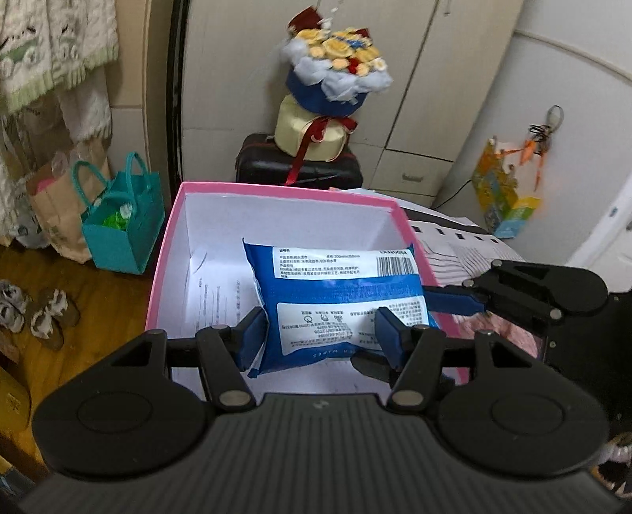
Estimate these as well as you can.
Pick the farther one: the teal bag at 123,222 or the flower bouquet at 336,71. the teal bag
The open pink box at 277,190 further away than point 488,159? nope
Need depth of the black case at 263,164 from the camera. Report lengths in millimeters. about 752 mm
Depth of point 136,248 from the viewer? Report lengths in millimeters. about 739 mm
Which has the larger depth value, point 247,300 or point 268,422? point 247,300
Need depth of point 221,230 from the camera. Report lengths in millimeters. about 277 mm
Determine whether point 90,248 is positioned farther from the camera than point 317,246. yep
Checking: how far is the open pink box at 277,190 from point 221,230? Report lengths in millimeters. about 70 mm
